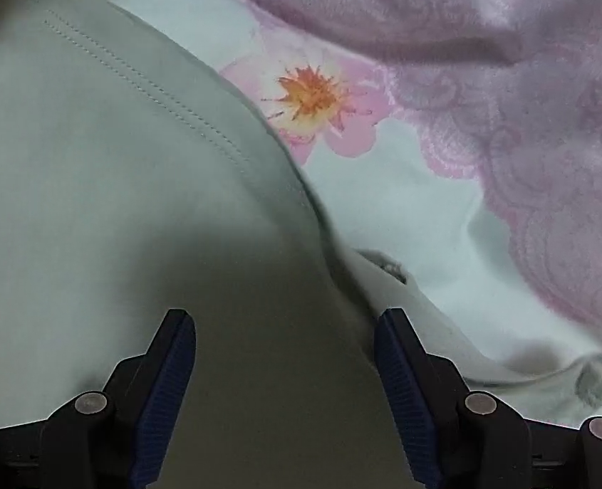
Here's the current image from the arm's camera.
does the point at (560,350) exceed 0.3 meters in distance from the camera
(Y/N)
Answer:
N
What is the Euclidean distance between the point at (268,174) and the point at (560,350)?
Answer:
0.135 meters
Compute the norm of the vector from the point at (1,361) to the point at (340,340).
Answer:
0.132 meters
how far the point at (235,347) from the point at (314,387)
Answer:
0.031 meters
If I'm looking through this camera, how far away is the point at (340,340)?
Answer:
0.150 meters
